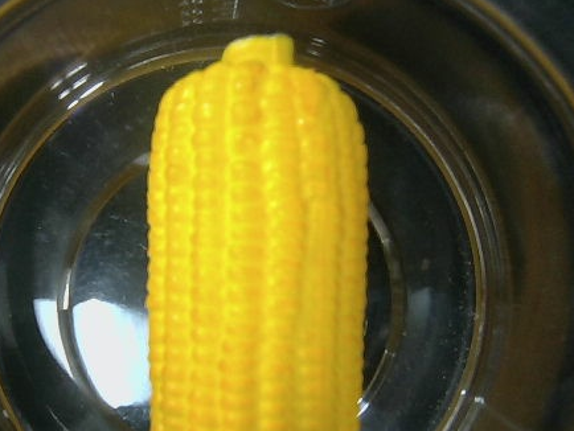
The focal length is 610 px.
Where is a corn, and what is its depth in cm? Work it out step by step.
Pixel: (258, 193)
Opposite edges: (149, 322), (361, 324)
Size in the image = sqrt((361 - 149)**2 + (324 - 322)**2) = 212 px
True size ~ 4.9 cm
Depth = focal length * true size / size in the image = 610 * 4.9 / 212 = 14.1 cm
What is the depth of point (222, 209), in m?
0.133
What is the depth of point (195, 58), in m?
0.210
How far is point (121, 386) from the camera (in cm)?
24.1
